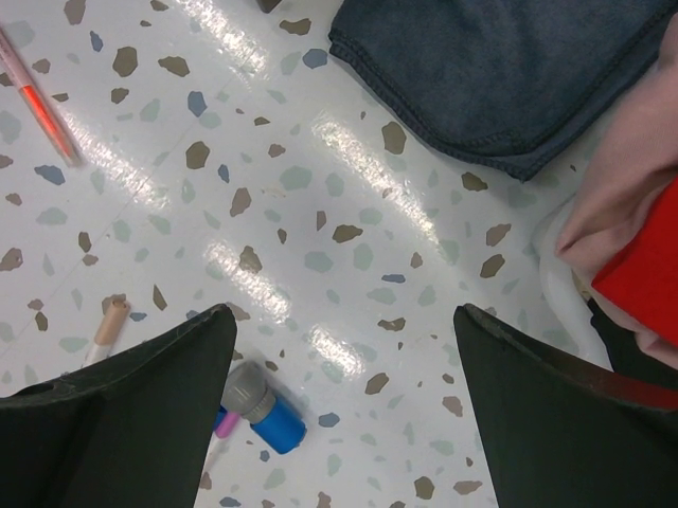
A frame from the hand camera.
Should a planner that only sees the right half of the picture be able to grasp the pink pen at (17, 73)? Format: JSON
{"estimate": "no"}
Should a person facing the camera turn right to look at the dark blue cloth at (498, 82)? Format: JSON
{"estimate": "no"}
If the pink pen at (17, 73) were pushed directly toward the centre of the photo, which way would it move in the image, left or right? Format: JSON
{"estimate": "right"}
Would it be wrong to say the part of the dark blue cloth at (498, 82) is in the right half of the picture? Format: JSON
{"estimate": "no"}
